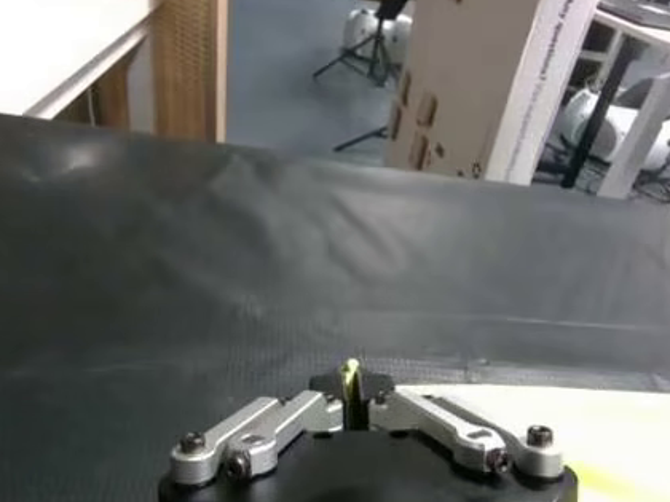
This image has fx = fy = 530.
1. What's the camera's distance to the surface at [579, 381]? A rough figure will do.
25 centimetres
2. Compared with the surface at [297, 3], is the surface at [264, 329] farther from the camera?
nope
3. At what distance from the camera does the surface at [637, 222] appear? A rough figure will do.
40 centimetres
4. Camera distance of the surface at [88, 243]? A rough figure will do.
28 centimetres
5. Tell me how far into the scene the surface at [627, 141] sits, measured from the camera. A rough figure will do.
139 centimetres
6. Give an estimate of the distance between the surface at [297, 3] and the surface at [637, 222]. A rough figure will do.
482 centimetres
